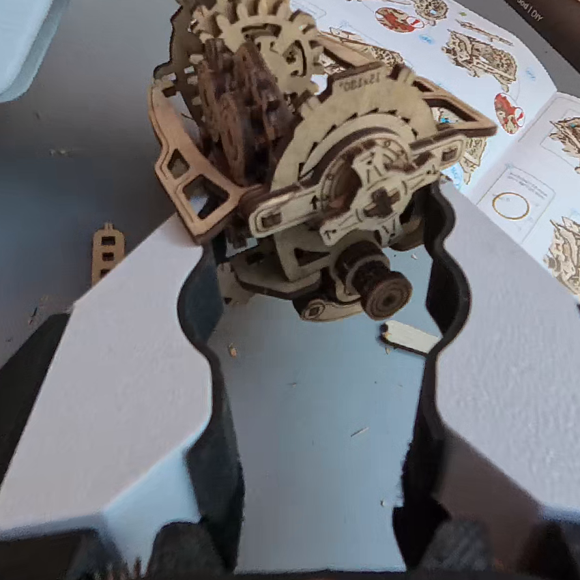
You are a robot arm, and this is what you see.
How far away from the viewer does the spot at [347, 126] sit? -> About 10.7 cm.
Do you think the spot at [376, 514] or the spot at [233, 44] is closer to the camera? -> The spot at [233, 44].
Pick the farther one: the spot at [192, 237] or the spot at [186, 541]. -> The spot at [192, 237].
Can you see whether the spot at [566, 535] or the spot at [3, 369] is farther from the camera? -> The spot at [3, 369].
